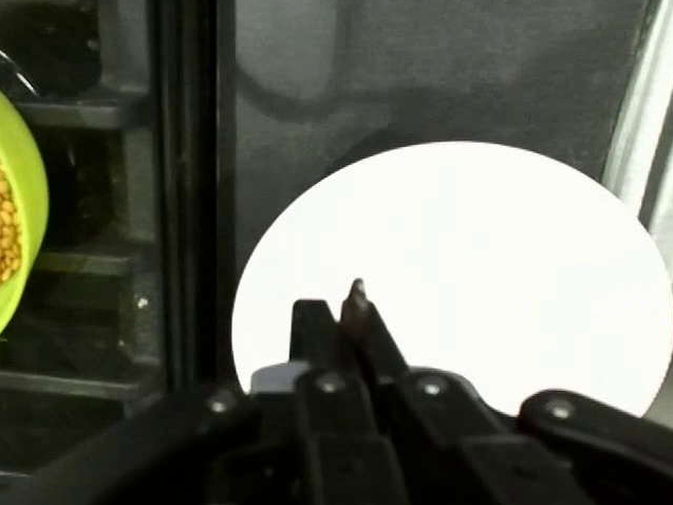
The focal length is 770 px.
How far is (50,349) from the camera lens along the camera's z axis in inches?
15.47

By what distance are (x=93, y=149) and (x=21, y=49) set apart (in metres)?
0.07

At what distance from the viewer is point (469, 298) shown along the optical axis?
1.291 feet

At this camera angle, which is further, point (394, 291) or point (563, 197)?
point (394, 291)

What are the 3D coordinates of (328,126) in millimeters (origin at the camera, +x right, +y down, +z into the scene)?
(-5, -60, 377)

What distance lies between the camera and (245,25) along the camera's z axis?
35.7 centimetres

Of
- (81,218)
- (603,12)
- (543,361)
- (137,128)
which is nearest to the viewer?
(137,128)

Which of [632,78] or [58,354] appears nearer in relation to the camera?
[632,78]

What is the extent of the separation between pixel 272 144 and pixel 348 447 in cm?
29.0

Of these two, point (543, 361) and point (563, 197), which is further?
point (543, 361)

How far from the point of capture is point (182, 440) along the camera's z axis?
0.350 feet

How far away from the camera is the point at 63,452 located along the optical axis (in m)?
0.42

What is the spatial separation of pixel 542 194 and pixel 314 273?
96mm

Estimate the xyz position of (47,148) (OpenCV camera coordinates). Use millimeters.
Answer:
(-121, -44, 313)

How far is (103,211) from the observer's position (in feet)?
1.02

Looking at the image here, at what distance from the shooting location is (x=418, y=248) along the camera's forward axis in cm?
37.6

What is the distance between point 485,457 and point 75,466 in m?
0.05

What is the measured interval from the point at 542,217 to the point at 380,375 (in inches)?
8.32

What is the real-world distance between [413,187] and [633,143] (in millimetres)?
114

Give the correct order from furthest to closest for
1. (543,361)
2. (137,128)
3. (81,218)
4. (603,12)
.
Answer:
(543,361), (603,12), (81,218), (137,128)

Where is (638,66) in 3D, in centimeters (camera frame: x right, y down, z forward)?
(12.8, -8.0, 36.7)

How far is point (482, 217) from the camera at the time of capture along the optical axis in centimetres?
35.1

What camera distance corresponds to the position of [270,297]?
0.34 meters
